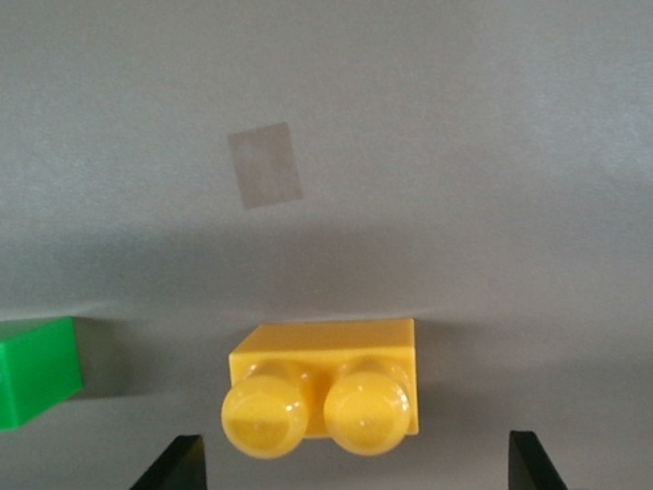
width of the yellow block?

5.9 cm

Guess how far the yellow block is from the lens.

15.7 cm

Give me the direct distance from the yellow block at <339, 381> to the green brick at <20, 363>.

11.5 cm

Tell me the distance from the camera to the green brick.

17.7 cm

